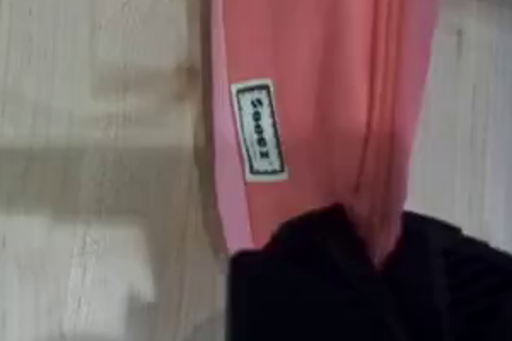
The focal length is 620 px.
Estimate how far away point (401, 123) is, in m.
0.178
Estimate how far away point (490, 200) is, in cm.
28.9
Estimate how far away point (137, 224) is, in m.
0.266
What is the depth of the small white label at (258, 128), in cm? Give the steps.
Physical span ≈ 3.4 cm
Edges: (251, 83), (267, 180)
Apparent span = √((267 − 251)² + (180 − 83)²) = 98 px
Depth = focal length × physical span / apparent span = 620 × 3.4 / 98 = 21.5 cm
